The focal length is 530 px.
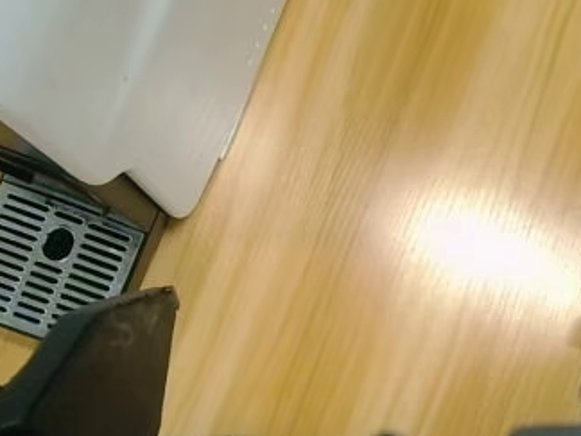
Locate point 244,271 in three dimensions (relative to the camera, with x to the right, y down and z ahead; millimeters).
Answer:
(-28, 33, 337)

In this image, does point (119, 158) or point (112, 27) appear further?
point (119, 158)

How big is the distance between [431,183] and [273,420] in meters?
0.181

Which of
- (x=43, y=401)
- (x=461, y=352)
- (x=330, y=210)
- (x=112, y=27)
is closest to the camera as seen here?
(x=43, y=401)

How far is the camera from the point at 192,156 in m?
0.311

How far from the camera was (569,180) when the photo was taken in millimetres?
344

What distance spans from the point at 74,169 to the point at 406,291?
0.197 meters

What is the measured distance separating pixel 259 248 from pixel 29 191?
12.8cm

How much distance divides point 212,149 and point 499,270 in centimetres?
19.2

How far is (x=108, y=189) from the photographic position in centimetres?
26.1

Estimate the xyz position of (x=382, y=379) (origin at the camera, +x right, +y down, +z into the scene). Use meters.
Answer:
(0.056, 0.099, 0.315)

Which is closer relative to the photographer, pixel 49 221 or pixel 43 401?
pixel 43 401

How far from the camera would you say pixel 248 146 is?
358mm

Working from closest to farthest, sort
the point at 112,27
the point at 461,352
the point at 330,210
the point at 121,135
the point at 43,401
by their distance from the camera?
the point at 43,401
the point at 112,27
the point at 121,135
the point at 461,352
the point at 330,210

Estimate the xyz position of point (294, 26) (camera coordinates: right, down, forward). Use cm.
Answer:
(0.5, -12.1, 37.8)

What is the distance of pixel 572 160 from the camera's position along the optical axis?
34.7cm

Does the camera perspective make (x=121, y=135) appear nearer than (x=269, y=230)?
Yes

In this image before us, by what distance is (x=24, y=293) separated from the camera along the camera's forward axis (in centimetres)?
31.5

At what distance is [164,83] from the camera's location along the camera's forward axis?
0.834 ft

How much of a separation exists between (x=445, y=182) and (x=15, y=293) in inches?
10.26

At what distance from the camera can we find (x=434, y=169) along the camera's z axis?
35.0 cm

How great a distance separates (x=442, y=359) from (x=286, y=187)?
147 mm

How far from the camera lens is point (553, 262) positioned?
33.0 cm
